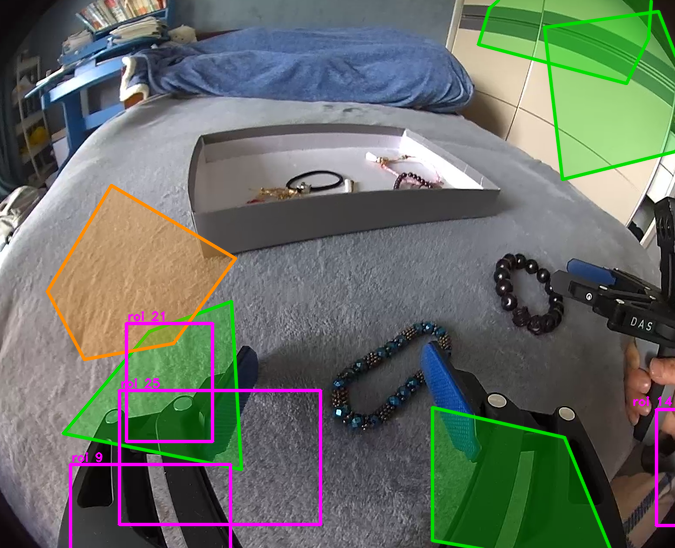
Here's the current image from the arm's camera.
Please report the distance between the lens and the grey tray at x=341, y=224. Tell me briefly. 0.187m or so.
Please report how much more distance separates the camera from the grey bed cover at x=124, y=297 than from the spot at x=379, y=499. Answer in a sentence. It's 0.052m deeper.
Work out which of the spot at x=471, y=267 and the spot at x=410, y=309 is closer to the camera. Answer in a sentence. The closer one is the spot at x=410, y=309.
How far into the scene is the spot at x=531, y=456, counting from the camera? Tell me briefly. Close to 0.086m.
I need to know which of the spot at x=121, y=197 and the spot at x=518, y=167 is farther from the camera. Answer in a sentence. That would be the spot at x=518, y=167.
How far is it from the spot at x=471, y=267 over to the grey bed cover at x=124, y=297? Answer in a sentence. It comes to 0.249m.
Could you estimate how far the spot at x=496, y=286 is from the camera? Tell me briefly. Somewhere near 0.174m.
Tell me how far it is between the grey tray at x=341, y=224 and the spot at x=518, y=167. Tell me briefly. ~0.590m
